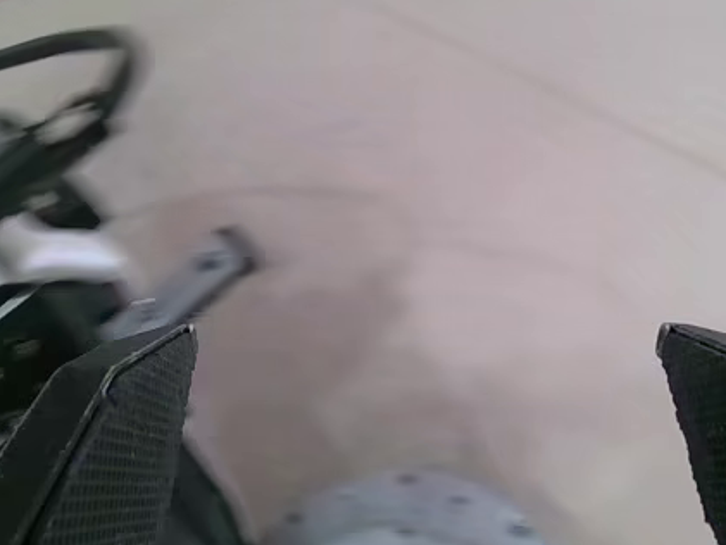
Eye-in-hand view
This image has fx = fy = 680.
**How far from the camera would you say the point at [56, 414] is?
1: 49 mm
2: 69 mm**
2: 69 mm

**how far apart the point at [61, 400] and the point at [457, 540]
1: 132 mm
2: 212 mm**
1: 132 mm

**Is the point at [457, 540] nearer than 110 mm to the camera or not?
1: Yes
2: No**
2: No

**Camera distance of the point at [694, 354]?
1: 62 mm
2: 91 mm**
2: 91 mm

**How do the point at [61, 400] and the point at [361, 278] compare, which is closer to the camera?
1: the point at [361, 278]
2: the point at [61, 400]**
2: the point at [61, 400]

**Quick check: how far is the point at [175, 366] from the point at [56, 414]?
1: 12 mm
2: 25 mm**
2: 25 mm

